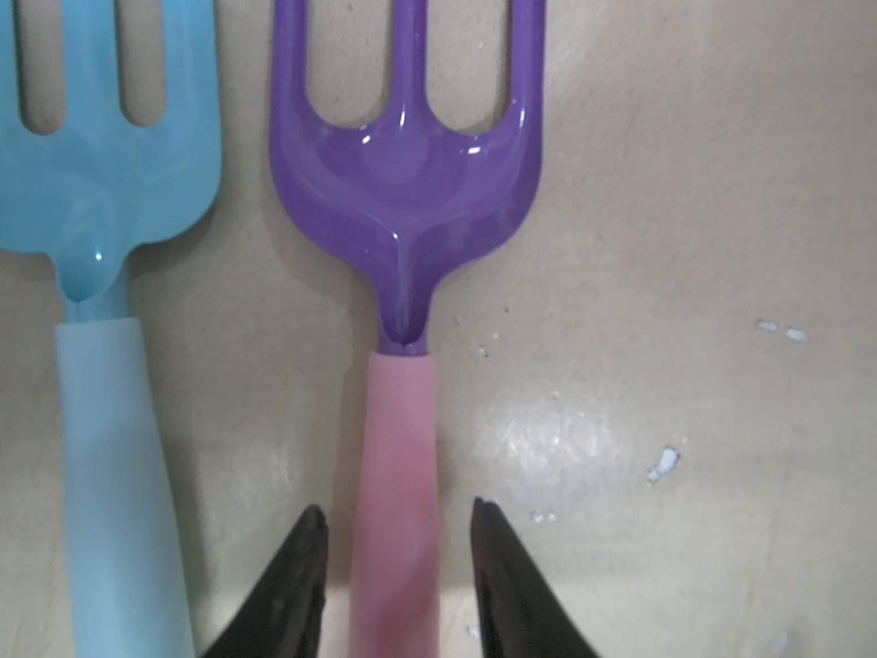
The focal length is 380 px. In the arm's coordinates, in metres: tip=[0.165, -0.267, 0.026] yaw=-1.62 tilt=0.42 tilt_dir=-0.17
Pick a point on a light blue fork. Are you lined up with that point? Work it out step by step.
Light blue fork: pixel (80, 193)
Spot straight below the gripper: (405, 524)
Offset right in the image ≈ -0.080 m
Offset up in the image ≈ 0.078 m
Image right, in the arm's axes = (cos(yaw), sin(yaw)) = (cos(-1.62), sin(-1.62)) = (-0.049, -0.999)
Image up, in the arm's axes = (-sin(yaw), cos(yaw)) = (0.999, -0.049)
Move = offset right × image right + offset up × image up = -0.080 × (-0.049, -0.999) + 0.078 × (0.999, -0.049) = (0.082, 0.076) m
Goal = tip + move = (0.165, -0.267) + (0.082, 0.076) = (0.247, -0.191) m
Distance to move = √(0.082² + 0.076²) = 0.112 m
Lined up (within 0.02 m)? 0.112 ≥ 0.02, so no
